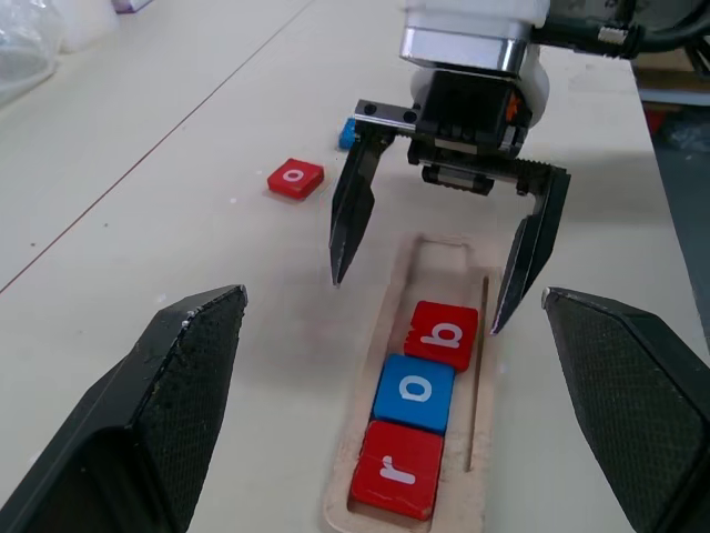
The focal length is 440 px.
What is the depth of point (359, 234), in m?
0.228
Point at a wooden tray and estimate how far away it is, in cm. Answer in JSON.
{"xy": [437, 269], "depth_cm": 24.6}
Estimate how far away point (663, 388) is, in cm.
6.5
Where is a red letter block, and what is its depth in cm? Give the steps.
Position in the image: (442, 335)
Endpoints: (412, 326), (472, 341)
Apparent span = √((472 - 412)² + (341 - 326)²) = 62 px
Real span ≈ 2.9 cm
Distance from the camera = focal length × real span / apparent span = 440 × 2.9 / 62 = 20.6 cm
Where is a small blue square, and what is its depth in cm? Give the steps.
Position in the image: (415, 389)
Endpoints: (380, 384), (450, 401)
Apparent span = √((450 - 380)² + (401 - 384)²) = 72 px
Real span ≈ 3.1 cm
Distance from the camera = focal length × real span / apparent span = 440 × 3.1 / 72 = 18.9 cm
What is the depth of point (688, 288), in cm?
23.2
